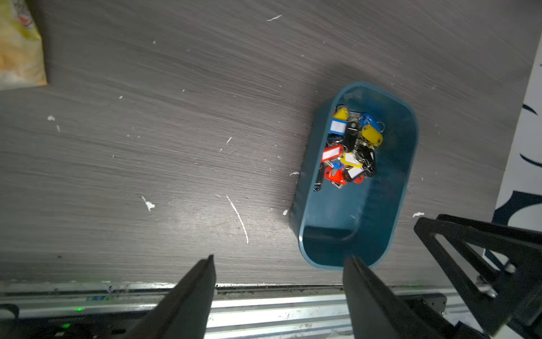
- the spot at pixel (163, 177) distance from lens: 24.7 cm
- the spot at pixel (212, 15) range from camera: 24.4 cm
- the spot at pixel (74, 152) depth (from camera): 21.6 cm
